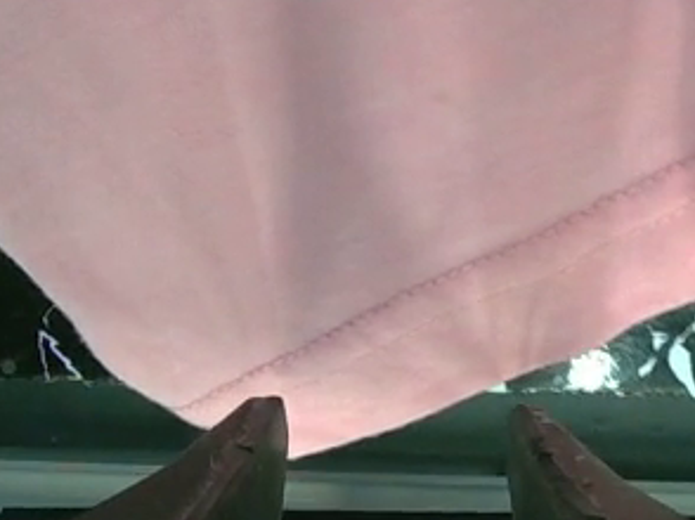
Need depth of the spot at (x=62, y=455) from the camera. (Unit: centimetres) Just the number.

20.4

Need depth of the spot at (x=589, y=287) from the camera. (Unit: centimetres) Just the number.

14.3

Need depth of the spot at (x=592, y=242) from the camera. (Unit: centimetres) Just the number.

13.9

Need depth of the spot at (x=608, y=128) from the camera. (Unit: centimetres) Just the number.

13.0

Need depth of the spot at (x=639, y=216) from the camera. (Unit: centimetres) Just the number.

13.6

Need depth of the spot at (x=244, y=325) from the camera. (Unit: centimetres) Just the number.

15.7

